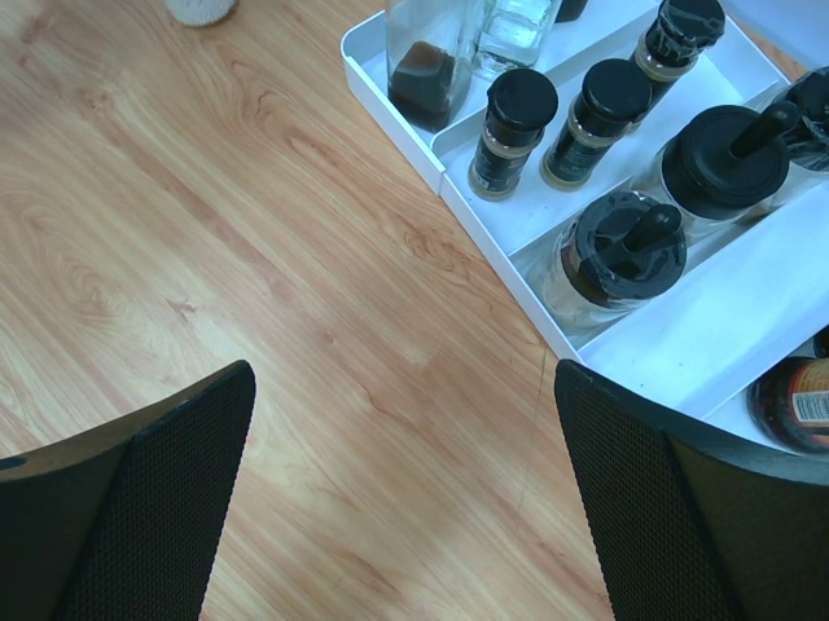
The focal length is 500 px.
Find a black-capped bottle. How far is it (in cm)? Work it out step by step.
Pixel: (522, 109)
Endpoints: (485, 121), (534, 147)
Span in pixels = √((534 − 485)² + (147 − 121)²) = 55 px
Physical span ≈ 3.5 cm
Depth = focal length × physical span / span in pixels = 500 × 3.5 / 55 = 31.8 cm
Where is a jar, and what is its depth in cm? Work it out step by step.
Pixel: (617, 258)
Endpoints: (580, 215), (641, 302)
Span in pixels = √((641 − 580)² + (302 − 215)²) = 106 px
Physical span ≈ 5.6 cm
Depth = focal length × physical span / span in pixels = 500 × 5.6 / 106 = 26.4 cm
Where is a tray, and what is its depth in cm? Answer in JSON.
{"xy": [749, 300], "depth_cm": 37.5}
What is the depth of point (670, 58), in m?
0.319
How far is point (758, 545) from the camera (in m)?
0.064
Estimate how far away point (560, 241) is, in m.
0.296
